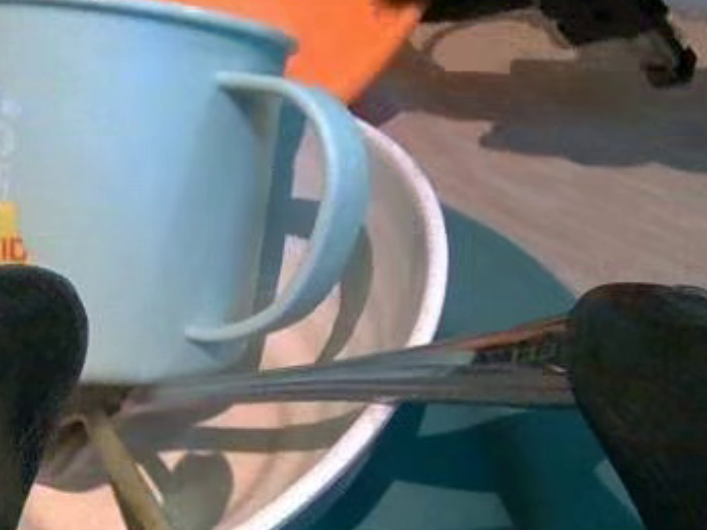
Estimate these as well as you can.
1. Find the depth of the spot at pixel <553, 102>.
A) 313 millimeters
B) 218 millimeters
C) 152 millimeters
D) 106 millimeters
A) 313 millimeters
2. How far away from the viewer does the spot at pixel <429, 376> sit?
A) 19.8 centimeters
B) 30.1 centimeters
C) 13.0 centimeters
C) 13.0 centimeters
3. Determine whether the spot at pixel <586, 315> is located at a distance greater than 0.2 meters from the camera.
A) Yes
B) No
B) No
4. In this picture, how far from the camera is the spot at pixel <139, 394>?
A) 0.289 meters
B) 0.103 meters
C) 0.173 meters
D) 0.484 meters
C) 0.173 meters
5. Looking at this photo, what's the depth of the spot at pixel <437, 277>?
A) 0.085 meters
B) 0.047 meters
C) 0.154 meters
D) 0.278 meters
C) 0.154 meters
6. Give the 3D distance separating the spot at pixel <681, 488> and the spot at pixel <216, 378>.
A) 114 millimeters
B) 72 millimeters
A) 114 millimeters
